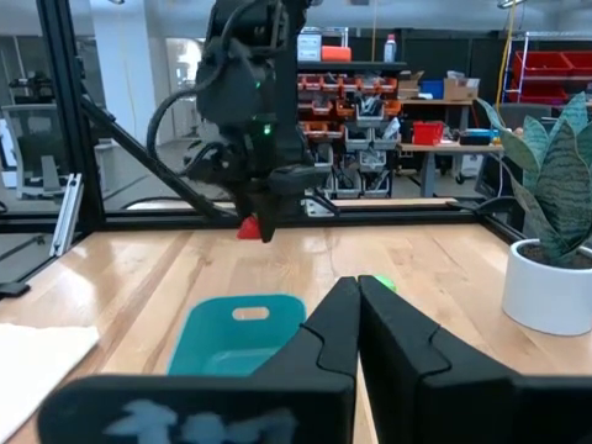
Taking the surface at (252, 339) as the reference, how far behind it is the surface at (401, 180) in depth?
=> 3.26 metres
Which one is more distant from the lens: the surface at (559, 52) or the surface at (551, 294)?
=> the surface at (559, 52)
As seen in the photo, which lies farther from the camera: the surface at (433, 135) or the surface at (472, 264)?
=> the surface at (433, 135)
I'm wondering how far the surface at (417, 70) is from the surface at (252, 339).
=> 3.69 metres
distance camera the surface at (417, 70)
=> 3.56 metres
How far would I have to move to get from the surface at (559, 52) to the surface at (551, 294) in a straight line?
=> 3.87 metres
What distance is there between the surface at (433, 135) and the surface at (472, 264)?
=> 1.85 metres
